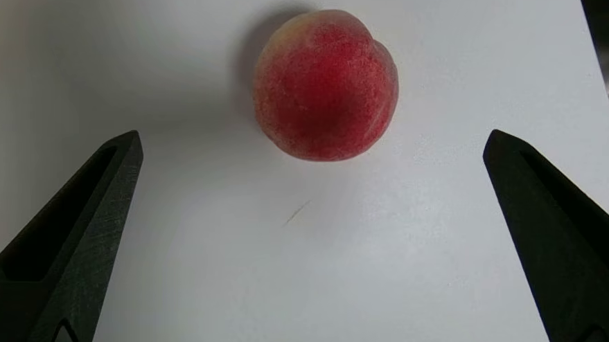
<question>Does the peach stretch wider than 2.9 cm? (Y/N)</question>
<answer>Y</answer>
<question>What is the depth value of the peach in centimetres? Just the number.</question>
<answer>19.1</answer>
